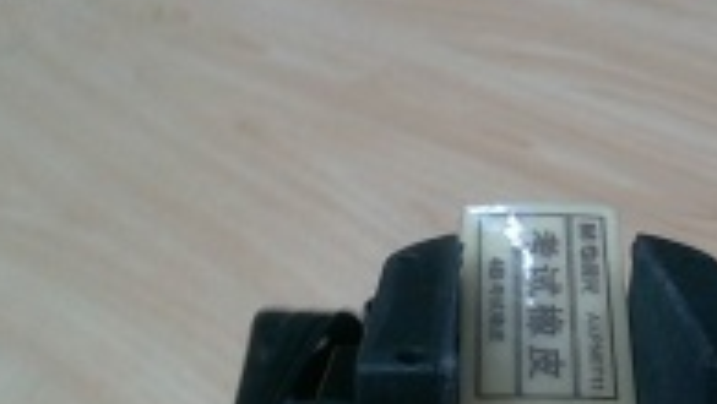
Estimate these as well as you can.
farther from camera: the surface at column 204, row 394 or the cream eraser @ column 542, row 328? The surface at column 204, row 394
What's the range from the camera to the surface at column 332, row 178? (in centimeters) Roughly 38.6 cm
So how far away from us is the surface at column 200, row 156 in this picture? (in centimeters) Roughly 41.8 cm
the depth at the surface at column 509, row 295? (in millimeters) Roughly 105 mm
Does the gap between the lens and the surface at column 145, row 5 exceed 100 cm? No
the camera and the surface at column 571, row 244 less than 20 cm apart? Yes
